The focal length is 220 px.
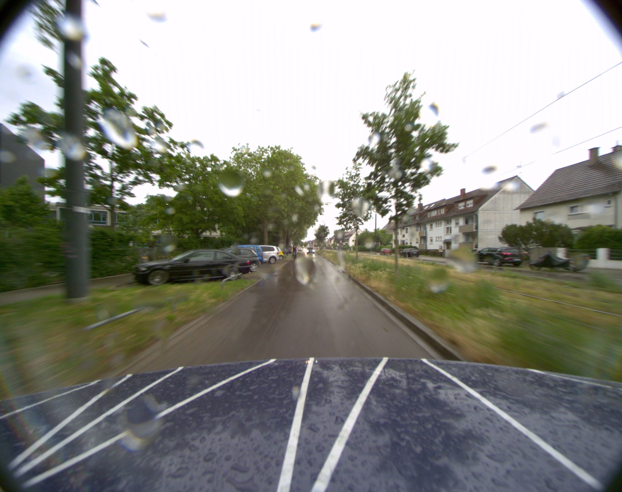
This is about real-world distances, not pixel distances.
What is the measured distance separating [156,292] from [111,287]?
8.99 feet

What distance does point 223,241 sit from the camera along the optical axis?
2253 cm

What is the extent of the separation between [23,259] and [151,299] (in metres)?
4.84

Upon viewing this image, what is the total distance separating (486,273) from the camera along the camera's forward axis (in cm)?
1341

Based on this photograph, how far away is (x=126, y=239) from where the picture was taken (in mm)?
10787

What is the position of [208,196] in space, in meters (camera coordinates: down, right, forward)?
(-3.76, -7.53, 15.92)

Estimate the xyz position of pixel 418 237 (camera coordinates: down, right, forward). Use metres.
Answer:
(-2.57, 24.36, 50.13)

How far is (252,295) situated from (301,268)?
8726mm

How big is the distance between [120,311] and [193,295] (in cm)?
202

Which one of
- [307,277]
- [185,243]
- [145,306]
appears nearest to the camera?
[145,306]

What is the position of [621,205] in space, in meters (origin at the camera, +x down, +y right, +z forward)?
(-3.49, 25.04, 17.68)

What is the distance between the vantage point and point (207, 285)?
9.02m

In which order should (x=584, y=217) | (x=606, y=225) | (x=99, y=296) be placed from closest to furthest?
(x=99, y=296) → (x=606, y=225) → (x=584, y=217)

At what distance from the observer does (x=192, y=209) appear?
1808cm

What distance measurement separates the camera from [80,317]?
4600mm

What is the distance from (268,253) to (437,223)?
3784 cm

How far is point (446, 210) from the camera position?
40.8 m

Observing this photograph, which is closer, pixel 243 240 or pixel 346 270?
pixel 346 270

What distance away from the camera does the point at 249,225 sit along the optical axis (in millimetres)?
39091

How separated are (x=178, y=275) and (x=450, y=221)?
1712 inches

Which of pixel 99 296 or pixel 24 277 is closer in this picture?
pixel 99 296

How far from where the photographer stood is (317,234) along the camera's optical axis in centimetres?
5522

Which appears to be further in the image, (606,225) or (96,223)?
(96,223)
